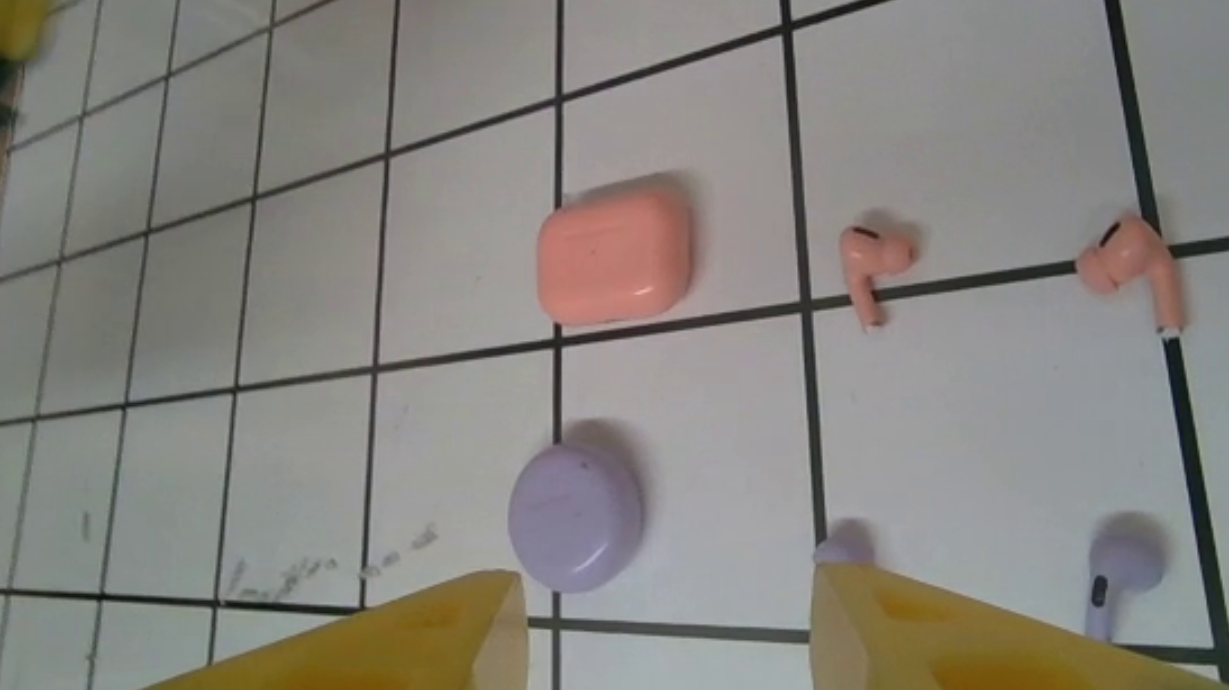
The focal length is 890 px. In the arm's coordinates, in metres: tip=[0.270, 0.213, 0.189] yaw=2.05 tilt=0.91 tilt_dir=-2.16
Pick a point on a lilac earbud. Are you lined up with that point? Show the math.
Lilac earbud: pixel (1126, 556)
Where the gripper would land if lowered straight down: (1021, 574)
Error right in the picture ≈ 0.026 m
Error up in the picture ≈ 0.005 m
Picture right, in the arm's axes = (cos(yaw), sin(yaw)) = (cos(2.05), sin(2.05)) = (-0.461, 0.887)
Picture up, in the arm's axes = (-sin(yaw), cos(yaw)) = (-0.887, -0.461)
Move = error right × picture right + error up × picture up = 0.026 × (-0.461, 0.887) + 0.005 × (-0.887, -0.461) = (-0.016, 0.021) m
Goal = tip + move = (0.270, 0.213) + (-0.016, 0.021) = (0.254, 0.234) m
Length of the move = √((-0.016)² + 0.021²) = 0.026 m
Lined up (within 0.02 m)? 0.026 ≥ 0.02, so no
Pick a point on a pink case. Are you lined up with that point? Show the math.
Pink case: pixel (616, 248)
Where the gripper would land if lowered straight down: (1021, 574)
Error right in the picture ≈ -0.112 m
Error up in the picture ≈ 0.109 m
Picture right, in the arm's axes = (cos(yaw), sin(yaw)) = (cos(2.05), sin(2.05)) = (-0.461, 0.887)
Picture up, in the arm's axes = (-sin(yaw), cos(yaw)) = (-0.887, -0.461)
Move = error right × picture right + error up × picture up = -0.112 × (-0.461, 0.887) + 0.109 × (-0.887, -0.461) = (-0.045, -0.150) m
Goal = tip + move = (0.270, 0.213) + (-0.045, -0.150) = (0.225, 0.063) m
Length of the move = √((-0.045)² + (-0.150)²) = 0.157 m
Lined up (within 0.02 m)? 0.157 ≥ 0.02, so no
